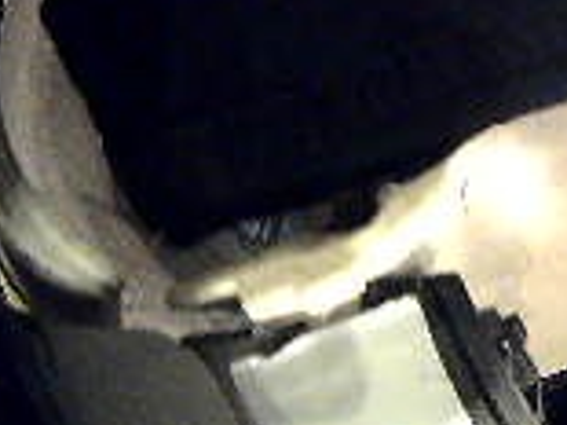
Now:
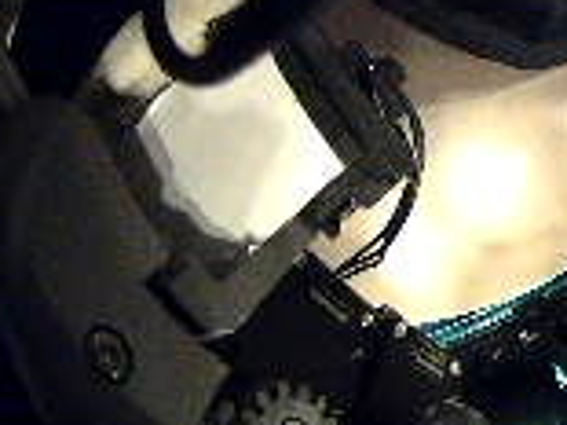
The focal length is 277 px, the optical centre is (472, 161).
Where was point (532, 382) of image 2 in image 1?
out of view
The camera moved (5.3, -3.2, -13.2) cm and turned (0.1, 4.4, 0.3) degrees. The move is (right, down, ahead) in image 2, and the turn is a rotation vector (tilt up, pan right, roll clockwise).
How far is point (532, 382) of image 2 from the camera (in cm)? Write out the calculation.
Match in image 1: out of view, so can't triangulate
Depth ≈ 34.4 cm
